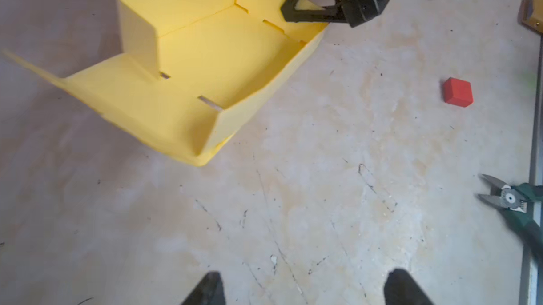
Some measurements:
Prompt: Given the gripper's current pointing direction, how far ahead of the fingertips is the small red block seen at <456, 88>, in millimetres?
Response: 307 millimetres.

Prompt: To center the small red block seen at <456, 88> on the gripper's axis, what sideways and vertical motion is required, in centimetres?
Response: Right by 19.9 centimetres, then down by 5.9 centimetres.

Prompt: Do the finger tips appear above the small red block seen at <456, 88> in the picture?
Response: No.

